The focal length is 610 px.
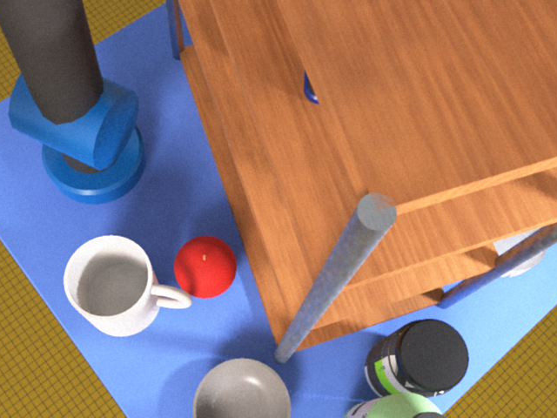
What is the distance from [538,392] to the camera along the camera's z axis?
1542 mm

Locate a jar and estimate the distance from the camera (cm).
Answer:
(418, 360), 51.8 cm

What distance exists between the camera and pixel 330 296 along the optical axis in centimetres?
33.5

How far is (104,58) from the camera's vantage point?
0.744 metres

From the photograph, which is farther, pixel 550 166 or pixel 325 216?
pixel 325 216

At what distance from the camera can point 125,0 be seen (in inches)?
73.15

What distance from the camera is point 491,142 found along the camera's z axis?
0.248 meters

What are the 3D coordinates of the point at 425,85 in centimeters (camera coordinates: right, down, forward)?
(6.1, -5.1, 25.5)

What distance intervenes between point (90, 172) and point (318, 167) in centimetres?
34.3

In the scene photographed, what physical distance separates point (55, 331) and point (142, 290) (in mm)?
967

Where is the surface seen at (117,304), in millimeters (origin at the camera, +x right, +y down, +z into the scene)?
(-168, 100, 636)

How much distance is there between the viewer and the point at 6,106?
711 millimetres

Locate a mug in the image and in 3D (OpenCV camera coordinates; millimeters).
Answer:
(117, 286), at (-170, 82, 643)

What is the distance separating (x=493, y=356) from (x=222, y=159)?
14.27 inches

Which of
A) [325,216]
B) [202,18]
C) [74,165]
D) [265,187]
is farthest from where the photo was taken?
[74,165]

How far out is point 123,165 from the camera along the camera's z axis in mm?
659

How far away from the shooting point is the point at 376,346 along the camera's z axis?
24.13 inches

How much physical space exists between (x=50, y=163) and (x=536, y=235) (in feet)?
1.584

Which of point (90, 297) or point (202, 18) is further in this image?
point (90, 297)
